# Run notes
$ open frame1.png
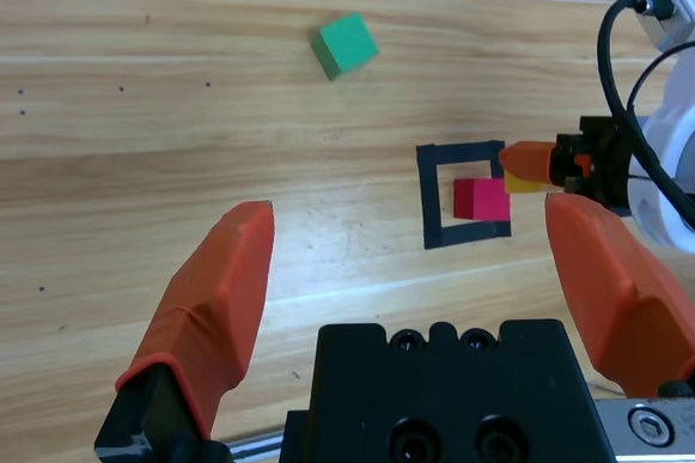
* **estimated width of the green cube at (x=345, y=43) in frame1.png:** 5.3 centimeters
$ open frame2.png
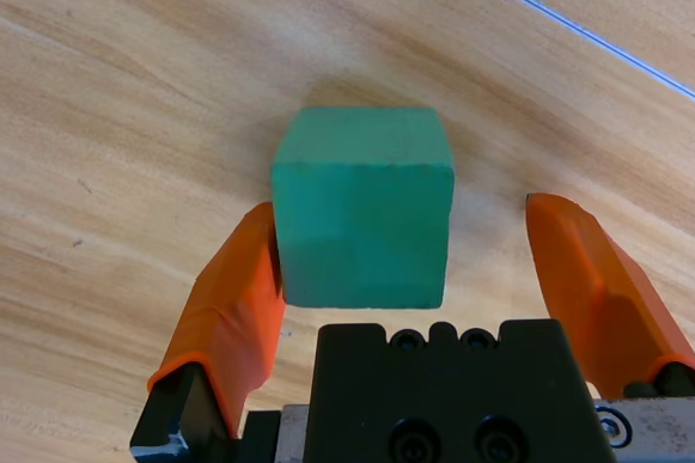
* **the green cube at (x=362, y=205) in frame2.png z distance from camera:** 10.6 centimeters
